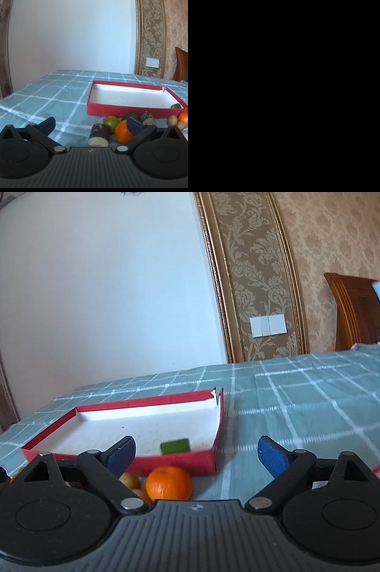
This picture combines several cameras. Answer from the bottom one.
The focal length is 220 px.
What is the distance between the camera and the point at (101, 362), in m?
Approximately 0.979 m.
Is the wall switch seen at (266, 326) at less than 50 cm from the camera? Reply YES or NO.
NO
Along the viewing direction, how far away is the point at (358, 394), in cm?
Somewhere near 31.3 cm.
